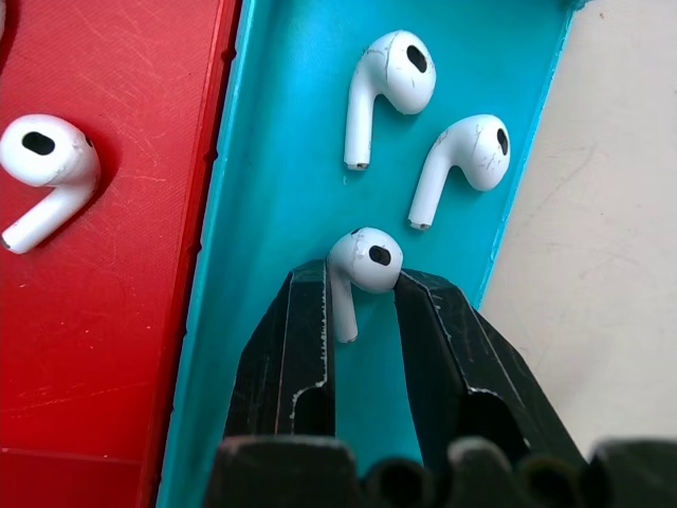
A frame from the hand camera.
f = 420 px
the stemmed earbud at pixel (359,271) distance from viewpoint: 89 mm
the surface at (193,189) distance from viewpoint: 86 mm
the surface at (350,148) distance from viewpoint: 97 mm
the surface at (254,131) distance from viewpoint: 93 mm
the surface at (625,44) distance from viewpoint: 109 mm
the surface at (586,167) distance from viewpoint: 114 mm
3D dist the surface at (66,431) to the stemmed earbud at pixel (359,271): 83 mm
